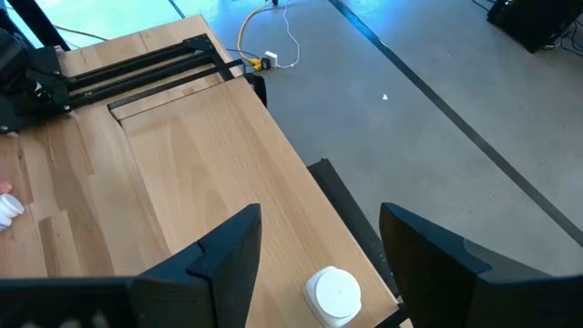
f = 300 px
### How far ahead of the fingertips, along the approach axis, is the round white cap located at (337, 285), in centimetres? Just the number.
10.2

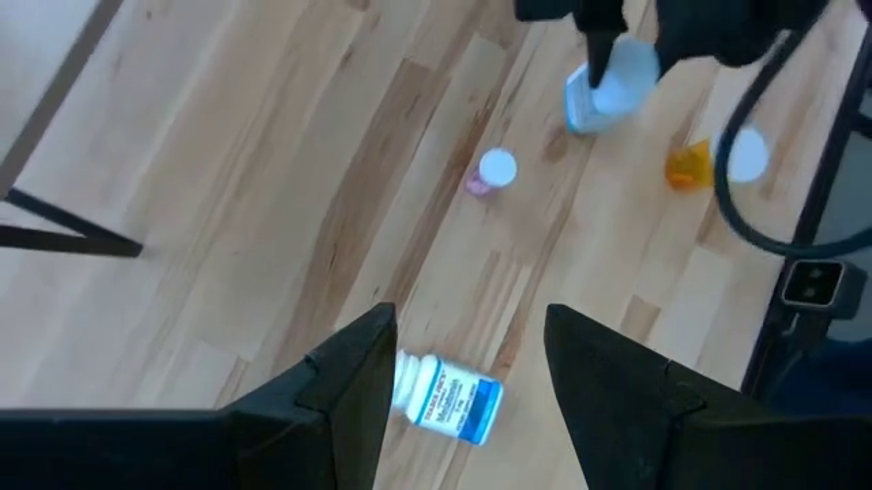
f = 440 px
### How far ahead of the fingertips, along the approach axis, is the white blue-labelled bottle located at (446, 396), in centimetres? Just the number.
17.0

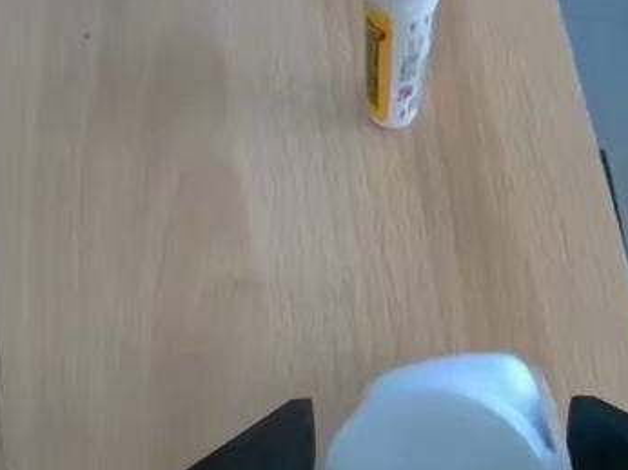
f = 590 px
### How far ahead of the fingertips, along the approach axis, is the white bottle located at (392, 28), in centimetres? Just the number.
5.8

